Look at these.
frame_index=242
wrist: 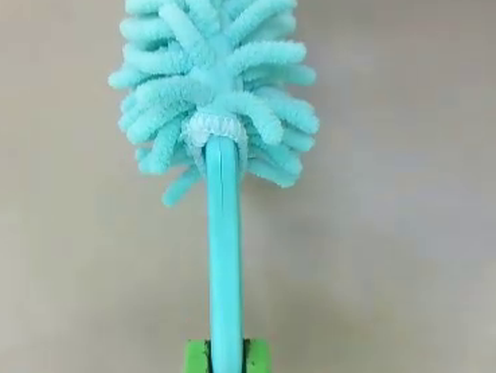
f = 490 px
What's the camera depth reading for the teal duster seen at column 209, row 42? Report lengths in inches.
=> Estimated at 5.6 inches.
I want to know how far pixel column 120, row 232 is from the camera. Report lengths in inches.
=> About 13.8 inches from the camera.
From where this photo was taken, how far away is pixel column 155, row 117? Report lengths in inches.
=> I'd say 5.5 inches.
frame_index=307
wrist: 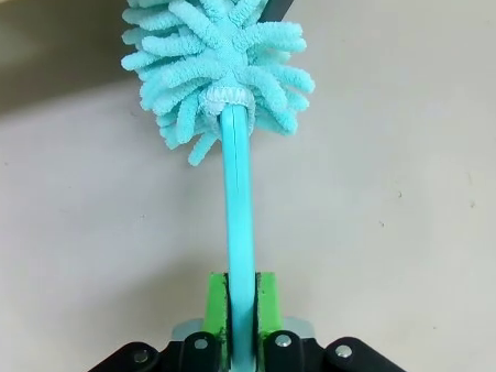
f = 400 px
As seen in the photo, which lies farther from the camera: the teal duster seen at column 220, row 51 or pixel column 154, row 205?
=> Pixel column 154, row 205 lies farther out.
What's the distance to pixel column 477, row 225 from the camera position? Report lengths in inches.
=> Somewhere near 11.7 inches.
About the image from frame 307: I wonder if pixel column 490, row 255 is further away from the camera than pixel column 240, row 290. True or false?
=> true
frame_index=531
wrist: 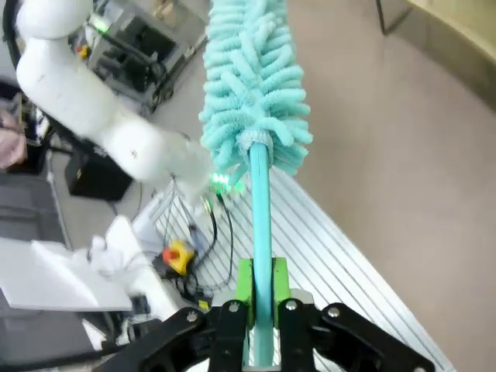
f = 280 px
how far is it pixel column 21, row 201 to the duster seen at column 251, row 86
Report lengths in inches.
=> I get 161.8 inches.
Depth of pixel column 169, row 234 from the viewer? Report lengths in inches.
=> Around 36.8 inches.
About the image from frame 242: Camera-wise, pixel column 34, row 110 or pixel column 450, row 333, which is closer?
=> Closer: pixel column 450, row 333
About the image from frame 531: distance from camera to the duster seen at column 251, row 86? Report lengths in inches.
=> 5.6 inches or so.
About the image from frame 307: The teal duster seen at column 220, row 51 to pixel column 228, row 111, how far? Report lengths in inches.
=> The distance is about 0.9 inches.
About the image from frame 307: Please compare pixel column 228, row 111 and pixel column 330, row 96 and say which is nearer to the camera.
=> It's pixel column 228, row 111.
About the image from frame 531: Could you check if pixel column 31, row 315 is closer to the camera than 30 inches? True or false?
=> false
